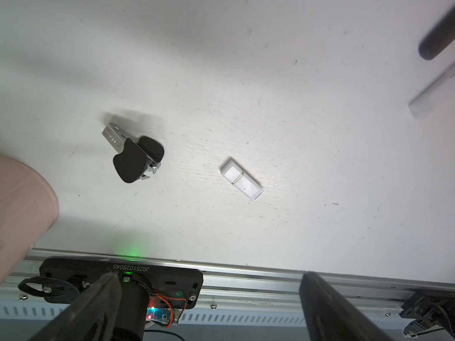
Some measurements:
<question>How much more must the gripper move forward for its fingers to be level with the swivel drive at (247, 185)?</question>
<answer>Close to 11.9 cm.</answer>
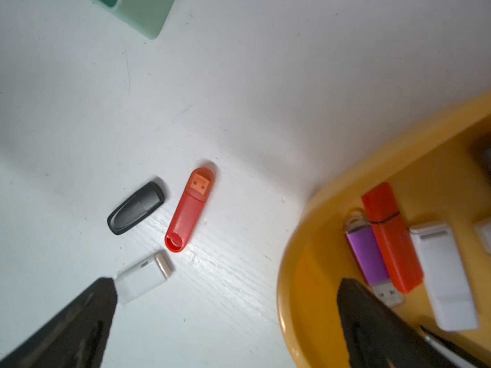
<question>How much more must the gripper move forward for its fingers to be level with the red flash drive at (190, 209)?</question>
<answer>Close to 6.9 cm.</answer>
